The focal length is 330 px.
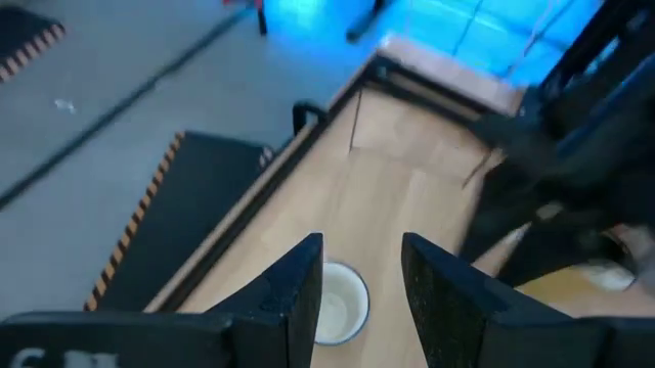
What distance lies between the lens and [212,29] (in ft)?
6.65

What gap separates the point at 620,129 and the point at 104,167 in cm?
178.5

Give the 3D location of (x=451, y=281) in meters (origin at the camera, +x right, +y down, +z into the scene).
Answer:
(0.026, 0.020, 0.071)

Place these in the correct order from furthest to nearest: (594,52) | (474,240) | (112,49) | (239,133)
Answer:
1. (112,49)
2. (239,133)
3. (594,52)
4. (474,240)

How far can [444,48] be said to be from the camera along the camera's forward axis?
6.787 ft

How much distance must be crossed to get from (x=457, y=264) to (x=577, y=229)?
220 mm

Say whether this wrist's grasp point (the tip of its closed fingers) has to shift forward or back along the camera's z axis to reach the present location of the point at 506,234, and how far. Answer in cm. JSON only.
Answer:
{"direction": "forward", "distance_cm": 13.1}

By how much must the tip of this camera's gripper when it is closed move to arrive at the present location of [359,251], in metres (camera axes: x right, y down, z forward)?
(0.032, 0.075, 0.373)

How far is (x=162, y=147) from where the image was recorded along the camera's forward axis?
5.191 ft

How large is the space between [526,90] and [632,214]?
0.60 metres

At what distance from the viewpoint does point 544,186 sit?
21.3cm

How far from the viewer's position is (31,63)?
1773 mm

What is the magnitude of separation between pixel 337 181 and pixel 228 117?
4.238ft

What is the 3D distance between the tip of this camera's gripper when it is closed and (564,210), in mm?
199

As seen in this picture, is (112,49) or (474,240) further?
(112,49)

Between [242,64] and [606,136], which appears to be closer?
[606,136]

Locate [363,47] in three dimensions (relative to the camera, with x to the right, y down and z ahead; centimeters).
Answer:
(20.6, -86.6, 204.2)

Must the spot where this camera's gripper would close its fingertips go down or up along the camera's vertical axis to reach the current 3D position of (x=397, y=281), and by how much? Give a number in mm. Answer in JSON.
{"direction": "down", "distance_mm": 113}

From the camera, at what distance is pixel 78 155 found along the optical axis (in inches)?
60.00

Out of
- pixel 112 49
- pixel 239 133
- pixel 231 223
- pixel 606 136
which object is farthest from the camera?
pixel 112 49

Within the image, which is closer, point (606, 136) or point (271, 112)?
point (606, 136)

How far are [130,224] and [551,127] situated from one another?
1.48 metres

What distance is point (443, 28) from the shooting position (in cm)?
217.3

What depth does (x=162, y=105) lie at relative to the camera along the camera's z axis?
5.605 feet

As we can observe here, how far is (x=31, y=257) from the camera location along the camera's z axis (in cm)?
128.7

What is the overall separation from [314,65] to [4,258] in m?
1.67

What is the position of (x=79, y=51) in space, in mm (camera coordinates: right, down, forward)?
(-1412, -764, 1840)
